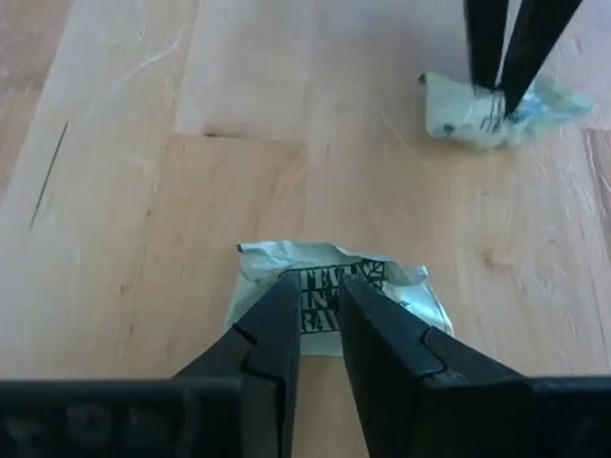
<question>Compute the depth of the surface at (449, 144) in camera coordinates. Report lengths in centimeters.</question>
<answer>12.6</answer>
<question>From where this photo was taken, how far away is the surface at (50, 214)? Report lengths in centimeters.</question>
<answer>11.2</answer>
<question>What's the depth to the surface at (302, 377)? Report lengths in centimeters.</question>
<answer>10.2</answer>
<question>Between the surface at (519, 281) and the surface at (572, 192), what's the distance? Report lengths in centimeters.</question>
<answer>3.3</answer>
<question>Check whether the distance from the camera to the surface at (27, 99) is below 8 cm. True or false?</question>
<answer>false</answer>
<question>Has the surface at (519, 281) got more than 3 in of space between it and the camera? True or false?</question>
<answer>true</answer>
